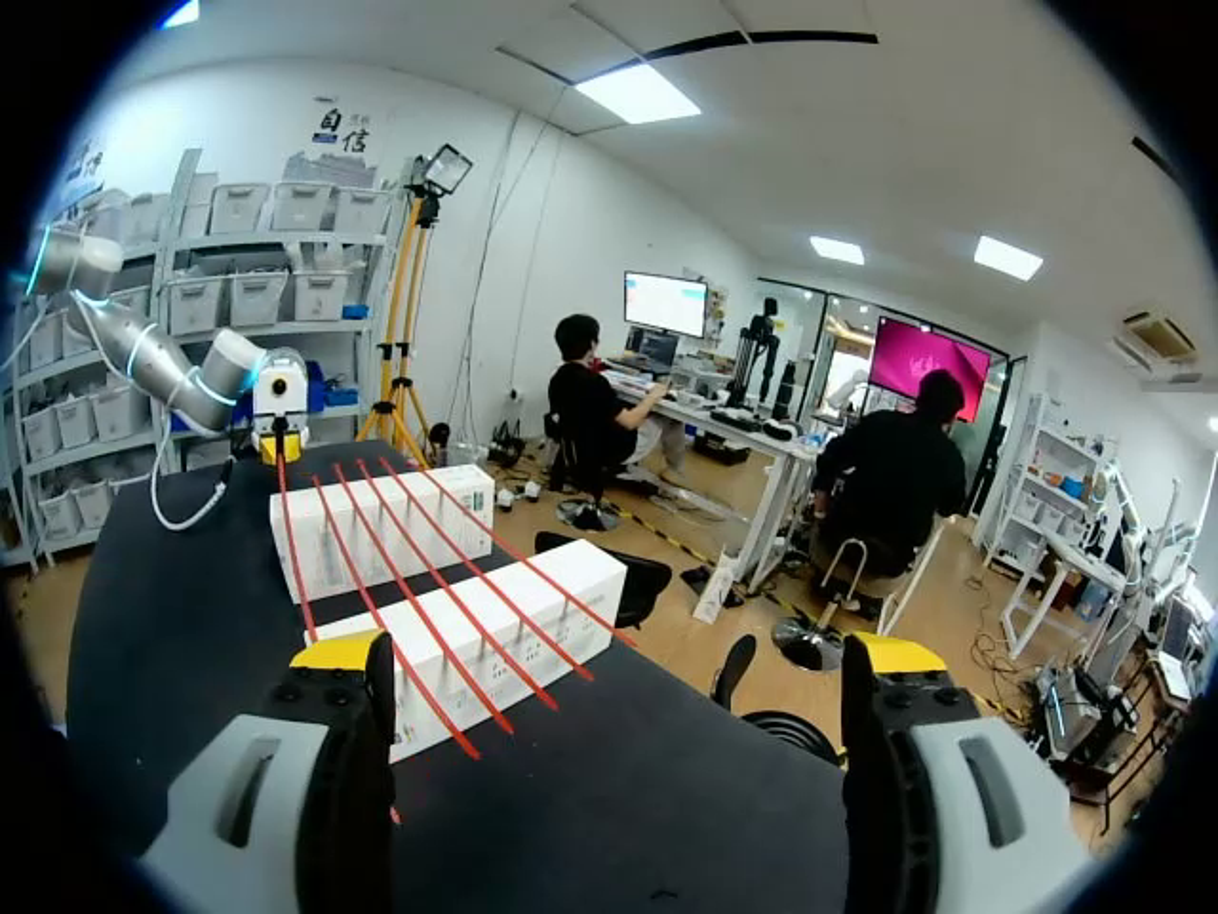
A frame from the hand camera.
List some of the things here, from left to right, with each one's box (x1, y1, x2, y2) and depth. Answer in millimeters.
1. white box: [268, 467, 495, 604], 341 mm
2. white storage bin: [295, 270, 348, 320], 1287 mm
3. white box: [318, 541, 626, 762], 348 mm
4. white storage bin: [335, 187, 390, 234], 1277 mm
5. black office chair: [535, 531, 672, 628], 849 mm
6. computer monitor: [624, 270, 708, 339], 2340 mm

